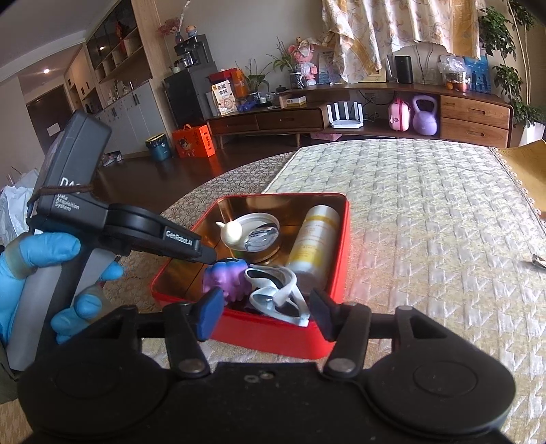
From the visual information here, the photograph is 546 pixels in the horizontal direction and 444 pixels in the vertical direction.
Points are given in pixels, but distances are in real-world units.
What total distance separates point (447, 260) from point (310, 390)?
11.37 inches

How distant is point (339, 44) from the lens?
4.487 ft

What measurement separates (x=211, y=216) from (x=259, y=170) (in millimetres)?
265

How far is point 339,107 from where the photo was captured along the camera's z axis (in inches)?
67.02

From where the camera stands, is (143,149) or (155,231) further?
(143,149)

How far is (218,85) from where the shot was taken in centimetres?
202.0

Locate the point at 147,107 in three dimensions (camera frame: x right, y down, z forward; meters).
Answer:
(-1.447, -1.519, 2.543)

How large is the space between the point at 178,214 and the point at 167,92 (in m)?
2.480

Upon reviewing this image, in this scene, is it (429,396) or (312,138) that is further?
(312,138)

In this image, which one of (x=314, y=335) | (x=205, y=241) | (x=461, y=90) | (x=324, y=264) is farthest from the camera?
(x=461, y=90)

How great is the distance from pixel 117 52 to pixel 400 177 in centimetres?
372.6

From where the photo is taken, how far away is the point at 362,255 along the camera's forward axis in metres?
0.296

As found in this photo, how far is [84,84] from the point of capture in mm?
2966

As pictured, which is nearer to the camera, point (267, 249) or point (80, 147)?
point (80, 147)

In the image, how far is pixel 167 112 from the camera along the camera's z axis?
2542 mm

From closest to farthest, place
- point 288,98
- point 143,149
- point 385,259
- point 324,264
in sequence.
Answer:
point 324,264 < point 385,259 < point 288,98 < point 143,149

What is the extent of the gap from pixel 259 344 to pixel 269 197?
0.630ft

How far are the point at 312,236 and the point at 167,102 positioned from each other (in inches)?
115.94

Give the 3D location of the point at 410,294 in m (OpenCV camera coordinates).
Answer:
(0.150, 0.064, 0.234)

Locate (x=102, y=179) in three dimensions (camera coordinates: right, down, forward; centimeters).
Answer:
(-238.0, -77.2, 304.1)

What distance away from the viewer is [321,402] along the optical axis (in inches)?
1.76

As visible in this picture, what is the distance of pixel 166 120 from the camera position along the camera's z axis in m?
2.587

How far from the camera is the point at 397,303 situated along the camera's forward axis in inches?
9.09
